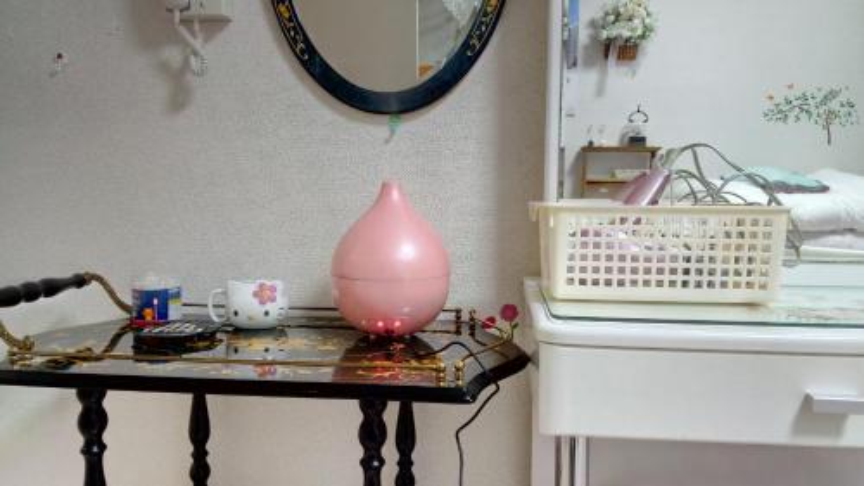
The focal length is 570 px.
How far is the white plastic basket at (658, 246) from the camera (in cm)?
74.8
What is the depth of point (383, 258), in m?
0.820
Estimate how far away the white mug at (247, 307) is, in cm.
91.9
